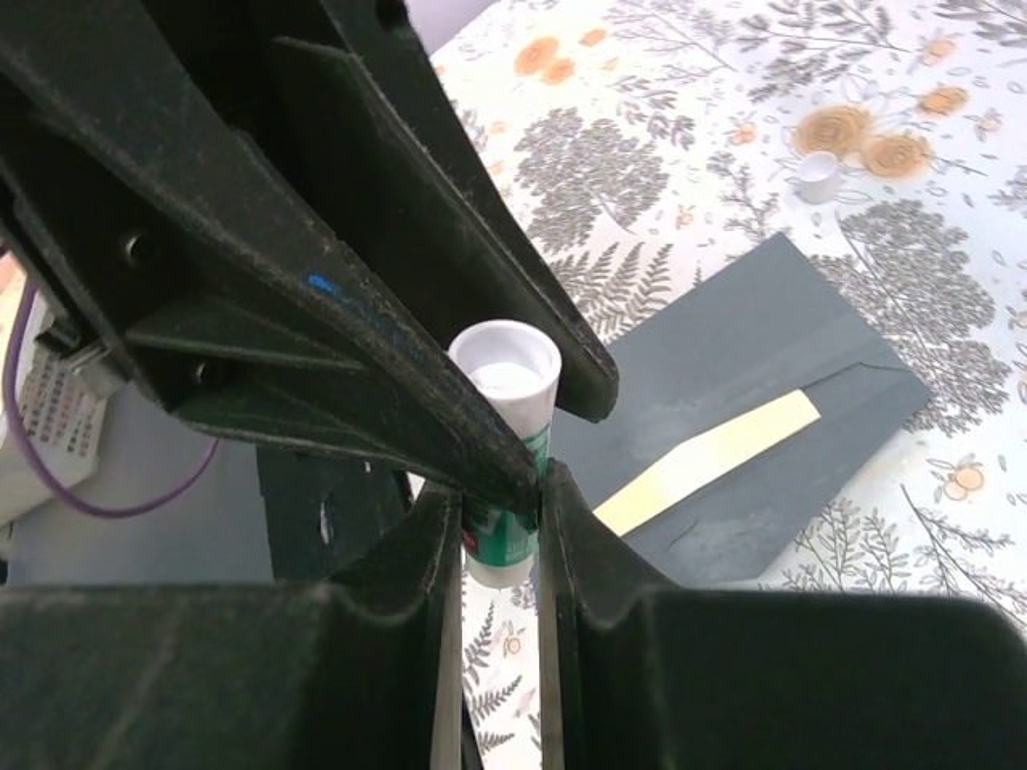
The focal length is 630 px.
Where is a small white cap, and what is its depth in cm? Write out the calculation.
Location: (819, 169)
Edges: (817, 151), (821, 202)
Size in the image = √((821 − 817)² + (202 − 151)²) = 51 px
Actual size ≈ 2.8 cm
Distance from the camera = focal length × actual size ÷ size in the image = 630 × 2.8 ÷ 51 = 34.6 cm
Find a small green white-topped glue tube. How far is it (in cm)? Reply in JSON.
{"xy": [504, 356], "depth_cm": 11.3}
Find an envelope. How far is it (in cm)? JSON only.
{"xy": [764, 329], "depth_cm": 34.0}
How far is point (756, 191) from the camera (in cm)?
37.7
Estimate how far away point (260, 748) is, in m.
0.028
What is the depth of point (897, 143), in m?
0.343
